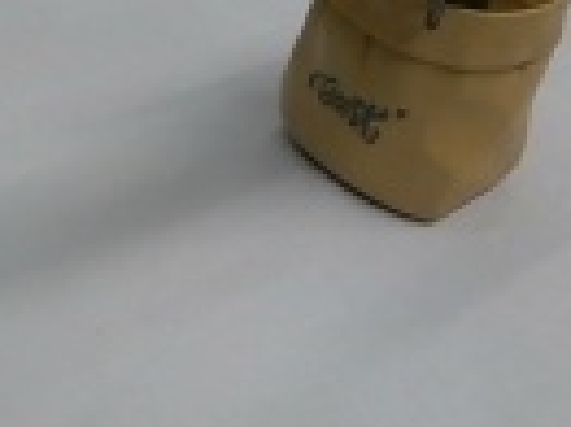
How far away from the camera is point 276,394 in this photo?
0.245 meters

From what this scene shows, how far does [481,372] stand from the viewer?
26.1 centimetres

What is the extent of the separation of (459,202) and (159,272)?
0.103 meters

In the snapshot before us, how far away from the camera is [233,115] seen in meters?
0.345

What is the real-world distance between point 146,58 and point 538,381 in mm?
196

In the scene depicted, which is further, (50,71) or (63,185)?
(50,71)

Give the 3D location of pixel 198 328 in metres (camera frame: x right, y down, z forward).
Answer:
(-0.024, 0.032, 0.260)

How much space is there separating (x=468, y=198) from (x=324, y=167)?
5.0cm

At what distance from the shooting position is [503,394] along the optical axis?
0.256 meters

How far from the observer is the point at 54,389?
0.237 meters

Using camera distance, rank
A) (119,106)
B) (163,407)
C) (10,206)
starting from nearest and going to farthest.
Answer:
(163,407), (10,206), (119,106)

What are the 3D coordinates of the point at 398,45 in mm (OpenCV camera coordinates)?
(33, -49, 275)

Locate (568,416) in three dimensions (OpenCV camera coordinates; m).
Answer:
(0.077, 0.055, 0.252)

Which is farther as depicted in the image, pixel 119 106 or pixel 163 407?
pixel 119 106

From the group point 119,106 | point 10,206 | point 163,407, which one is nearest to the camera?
point 163,407

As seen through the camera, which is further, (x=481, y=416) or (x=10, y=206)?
(x=10, y=206)

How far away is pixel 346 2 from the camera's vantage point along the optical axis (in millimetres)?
282

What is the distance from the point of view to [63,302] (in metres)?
0.262

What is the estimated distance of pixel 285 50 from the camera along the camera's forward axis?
388 mm

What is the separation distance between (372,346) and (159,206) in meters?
0.083

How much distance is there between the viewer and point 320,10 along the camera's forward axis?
0.297 metres

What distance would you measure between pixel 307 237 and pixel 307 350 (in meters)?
0.048

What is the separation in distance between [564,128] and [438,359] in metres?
0.147
